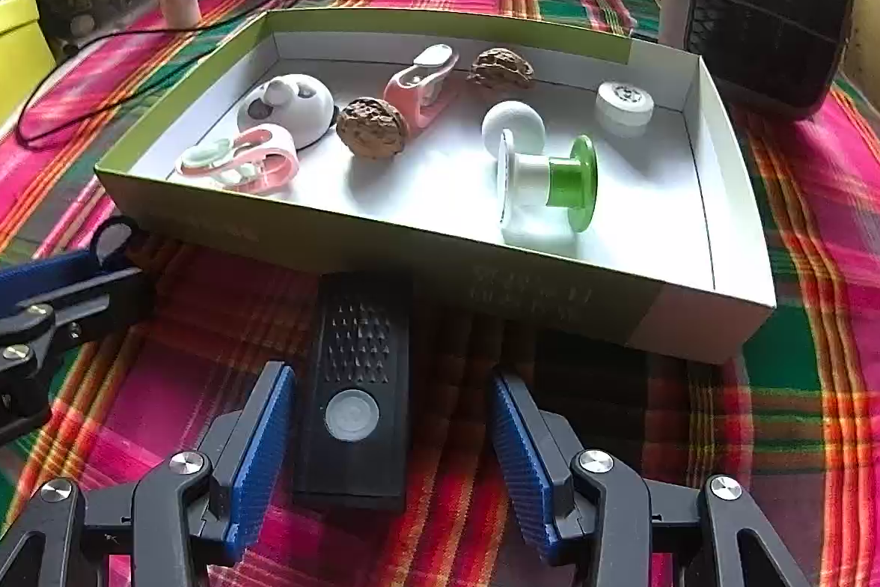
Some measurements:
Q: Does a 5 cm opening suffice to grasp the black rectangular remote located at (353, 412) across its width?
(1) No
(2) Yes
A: (2)
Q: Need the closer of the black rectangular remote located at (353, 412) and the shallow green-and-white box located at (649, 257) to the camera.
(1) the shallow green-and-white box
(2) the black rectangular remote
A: (2)
